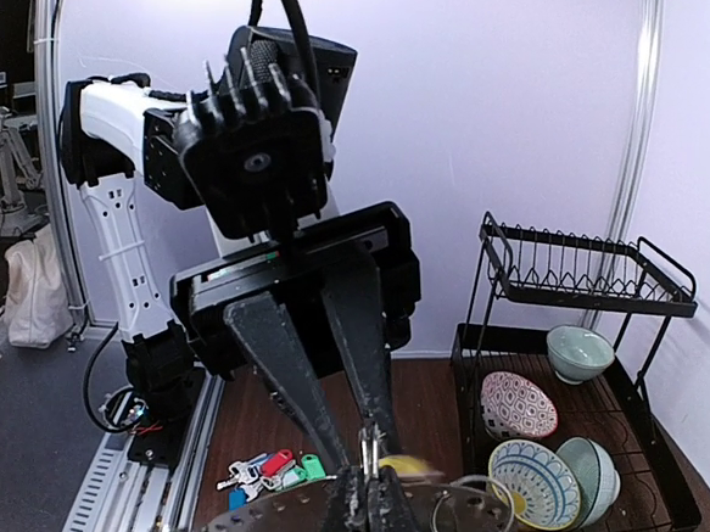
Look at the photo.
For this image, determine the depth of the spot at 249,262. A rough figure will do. 16 centimetres
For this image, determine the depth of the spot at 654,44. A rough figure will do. 52 centimetres
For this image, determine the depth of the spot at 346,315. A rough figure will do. 14 centimetres
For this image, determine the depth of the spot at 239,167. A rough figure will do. 11 centimetres
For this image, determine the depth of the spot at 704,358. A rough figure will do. 46 centimetres
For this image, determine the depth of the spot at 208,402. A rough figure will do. 56 centimetres
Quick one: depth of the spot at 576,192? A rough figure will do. 66 centimetres
